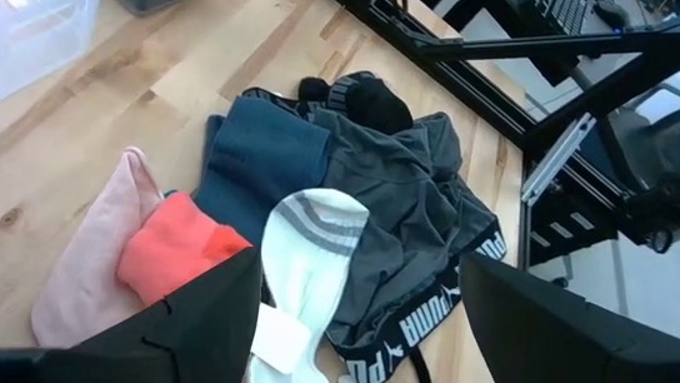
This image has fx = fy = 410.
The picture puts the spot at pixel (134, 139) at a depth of 33.7 cm.
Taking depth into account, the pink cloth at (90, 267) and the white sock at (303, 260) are 15.3 cm apart.
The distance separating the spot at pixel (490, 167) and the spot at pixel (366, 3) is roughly 30.6 cm.
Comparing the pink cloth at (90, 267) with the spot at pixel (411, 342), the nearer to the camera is the pink cloth at (90, 267).
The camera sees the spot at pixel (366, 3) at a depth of 60.0 cm.
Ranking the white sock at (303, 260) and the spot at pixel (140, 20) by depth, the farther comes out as the spot at pixel (140, 20).
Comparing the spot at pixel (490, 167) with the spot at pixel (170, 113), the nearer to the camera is the spot at pixel (170, 113).
